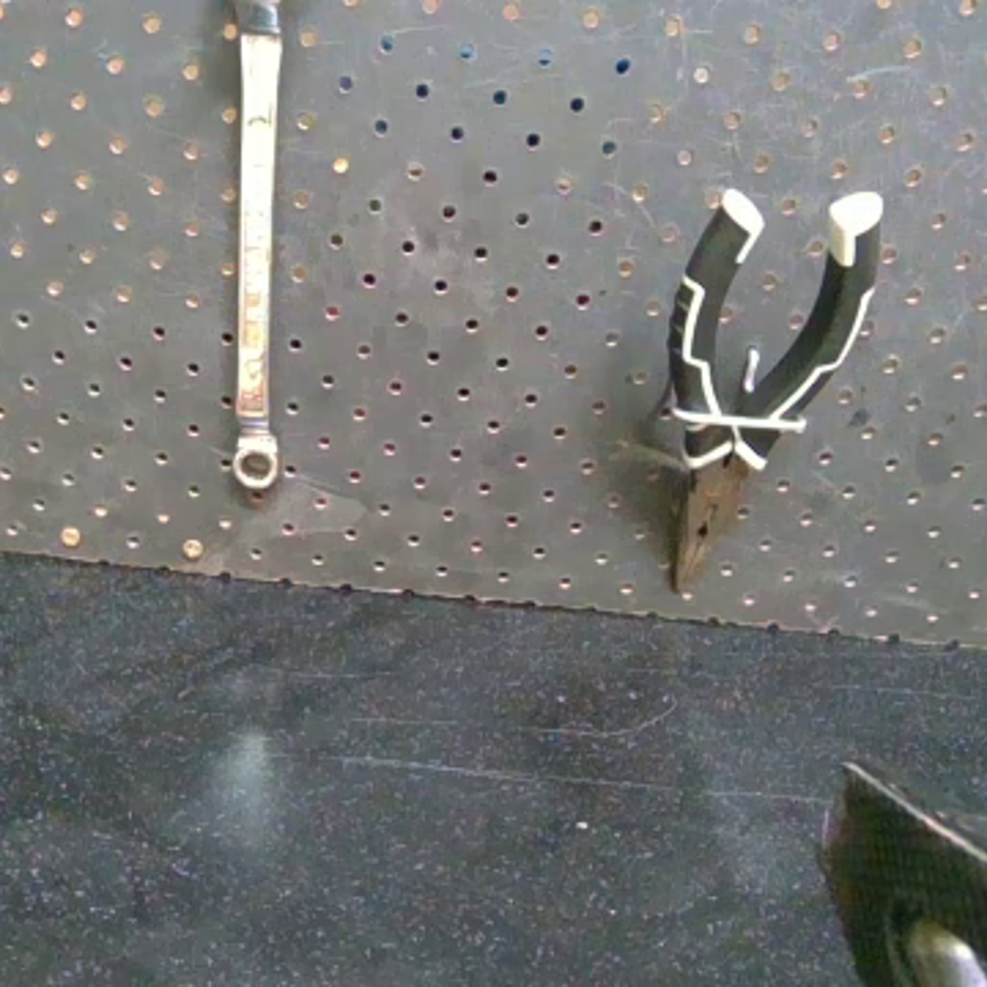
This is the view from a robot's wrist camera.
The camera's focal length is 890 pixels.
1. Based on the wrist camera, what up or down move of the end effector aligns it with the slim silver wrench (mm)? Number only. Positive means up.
59
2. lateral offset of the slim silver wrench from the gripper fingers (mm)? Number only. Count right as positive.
-54
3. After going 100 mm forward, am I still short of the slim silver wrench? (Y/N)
Y
